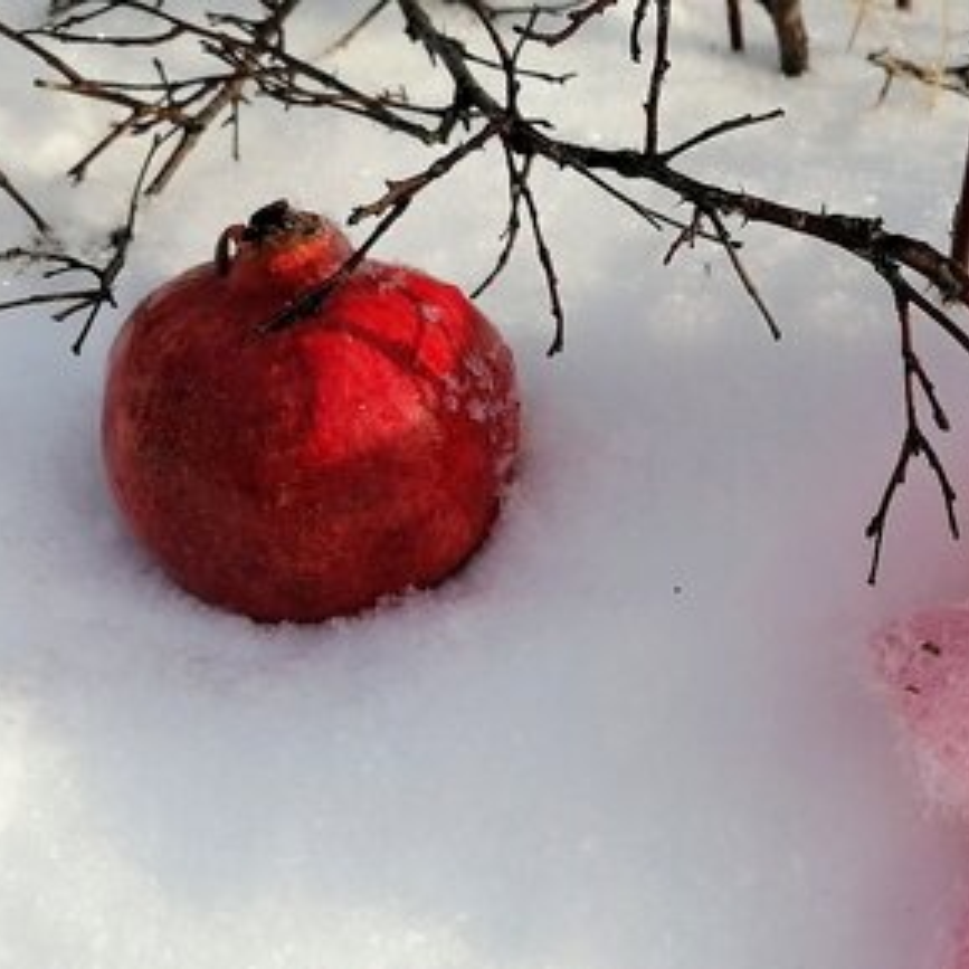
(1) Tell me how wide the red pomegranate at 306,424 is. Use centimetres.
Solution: approximately 9.0 centimetres
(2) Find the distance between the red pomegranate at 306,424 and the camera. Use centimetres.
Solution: approximately 56.5 centimetres
